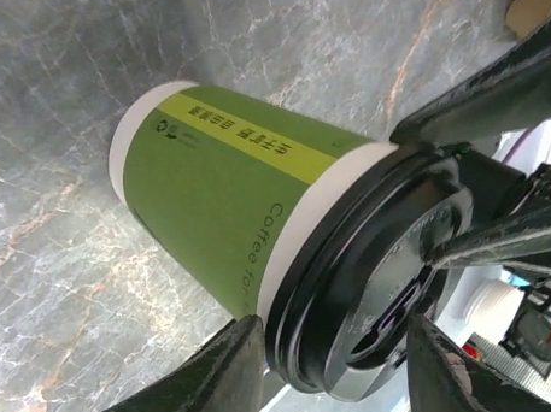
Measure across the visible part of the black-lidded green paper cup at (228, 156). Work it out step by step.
Physical span: about 6.2 cm
Opposite edges: (164, 249), (266, 102)
Apparent span = sqrt((266 - 164)^2 + (249 - 102)^2) = 179 px
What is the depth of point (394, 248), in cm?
13.9
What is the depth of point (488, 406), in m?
0.082
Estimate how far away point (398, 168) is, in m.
0.142
